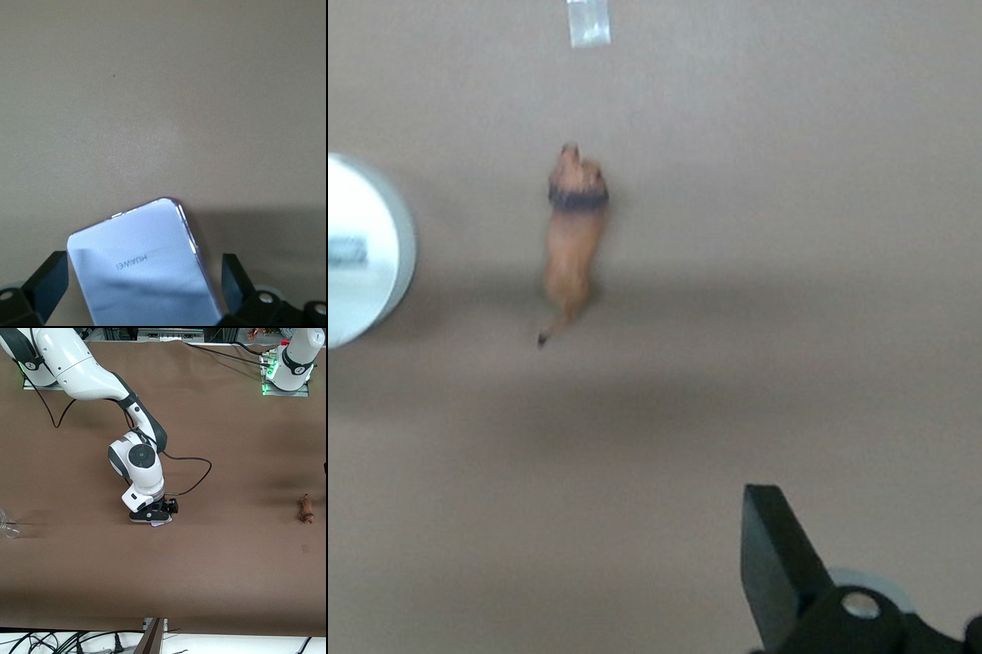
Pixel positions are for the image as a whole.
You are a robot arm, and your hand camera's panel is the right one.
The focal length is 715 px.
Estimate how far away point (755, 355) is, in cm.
45.0
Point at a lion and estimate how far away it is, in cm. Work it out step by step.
Position in the image: (575, 244)
Edges: (547, 243), (598, 246)
Span in pixels = sqrt((598 - 547)**2 + (246 - 243)**2) = 51 px
Actual span ~ 3.0 cm
Distance from the camera = focal length * actual span / span in pixels = 715 * 3.0 / 51 = 42.1 cm
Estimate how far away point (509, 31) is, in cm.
43.7
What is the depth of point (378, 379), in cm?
47.0
